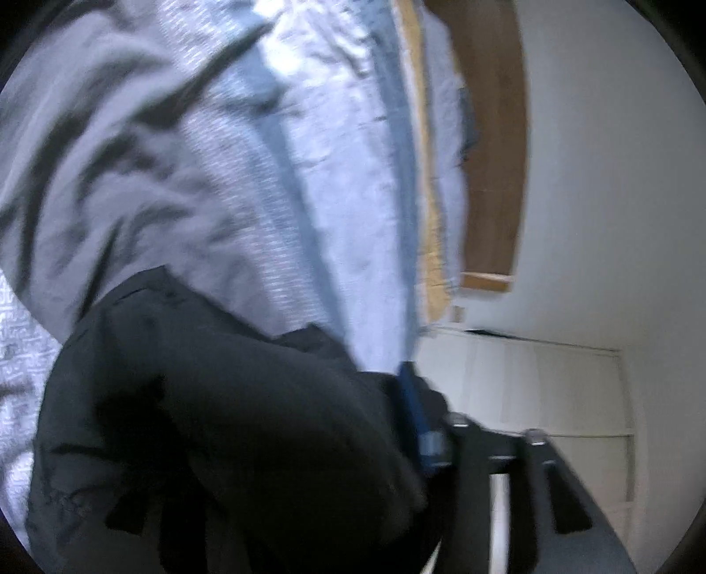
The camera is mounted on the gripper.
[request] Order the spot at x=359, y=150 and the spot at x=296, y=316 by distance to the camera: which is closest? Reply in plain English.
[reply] The nearer to the camera, of the spot at x=359, y=150 and the spot at x=296, y=316, is the spot at x=296, y=316.
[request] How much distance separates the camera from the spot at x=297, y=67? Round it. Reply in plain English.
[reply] The distance between the lens and the spot at x=297, y=67 is 21cm.
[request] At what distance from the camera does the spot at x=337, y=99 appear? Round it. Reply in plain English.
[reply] In camera coordinates, the spot at x=337, y=99 has a depth of 30cm.
